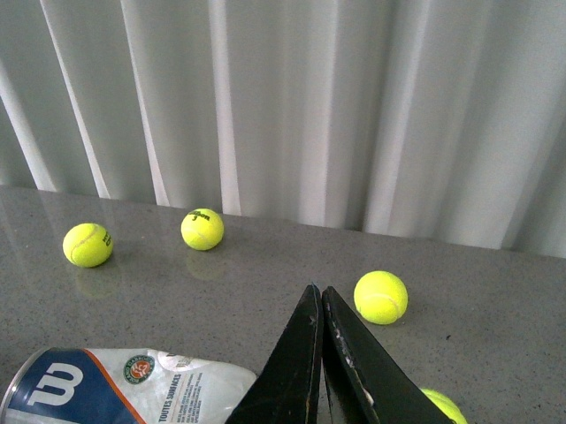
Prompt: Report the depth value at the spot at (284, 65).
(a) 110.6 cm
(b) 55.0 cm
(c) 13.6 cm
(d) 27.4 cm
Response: b

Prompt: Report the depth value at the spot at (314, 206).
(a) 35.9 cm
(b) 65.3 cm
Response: b

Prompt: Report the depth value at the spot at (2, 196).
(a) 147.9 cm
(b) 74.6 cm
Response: b

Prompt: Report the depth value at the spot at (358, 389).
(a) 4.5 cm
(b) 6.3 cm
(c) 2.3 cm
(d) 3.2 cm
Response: b

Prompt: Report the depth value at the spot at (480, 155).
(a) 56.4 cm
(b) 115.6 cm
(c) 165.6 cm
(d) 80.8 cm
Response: a

